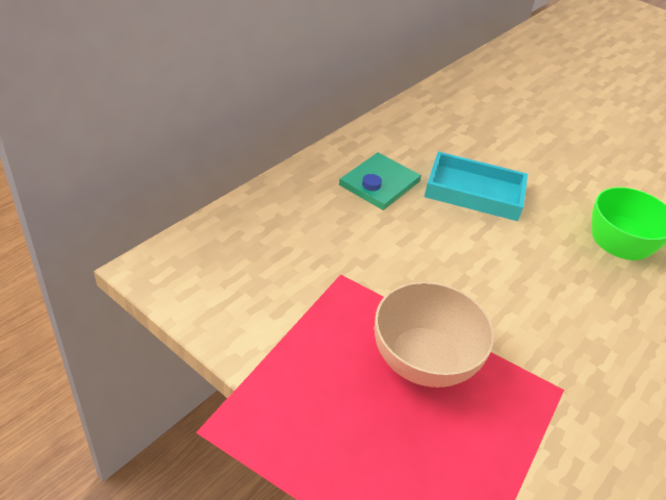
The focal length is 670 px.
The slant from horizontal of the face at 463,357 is 39 degrees.
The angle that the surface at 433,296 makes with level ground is 77 degrees.
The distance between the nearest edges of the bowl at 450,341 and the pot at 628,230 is 10.7 inches.
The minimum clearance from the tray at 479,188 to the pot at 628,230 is 3.8 inches.
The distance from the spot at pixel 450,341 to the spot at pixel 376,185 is 11.0 inches.
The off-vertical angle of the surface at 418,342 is 90 degrees.
